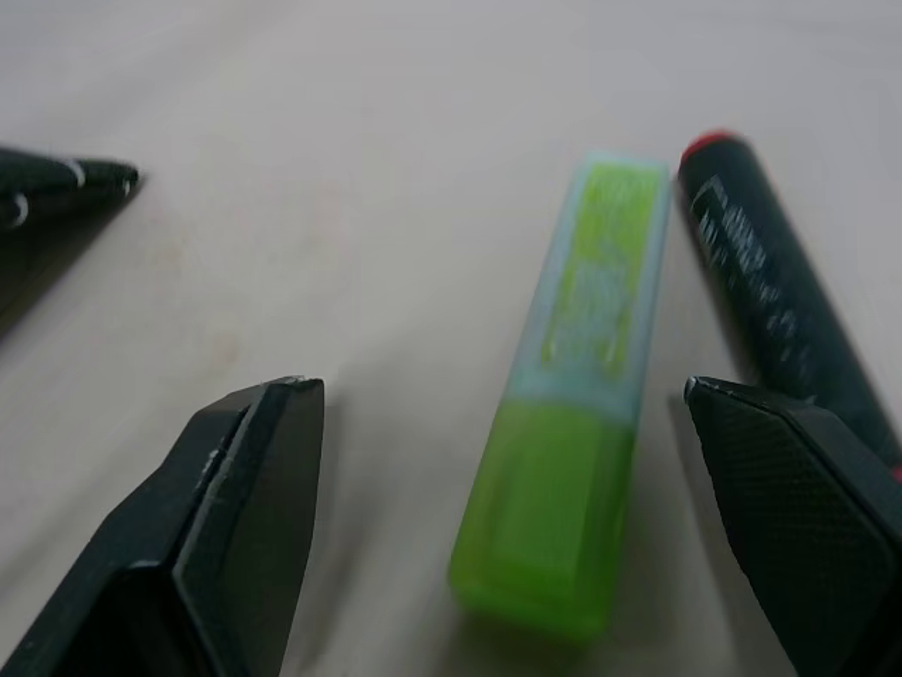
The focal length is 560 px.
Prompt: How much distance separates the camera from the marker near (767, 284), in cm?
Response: 10.8 cm.

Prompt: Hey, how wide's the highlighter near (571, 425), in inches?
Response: 0.9 in.

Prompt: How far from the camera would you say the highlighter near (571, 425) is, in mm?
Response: 87 mm.

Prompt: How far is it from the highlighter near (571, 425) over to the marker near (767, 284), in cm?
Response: 5.3 cm.

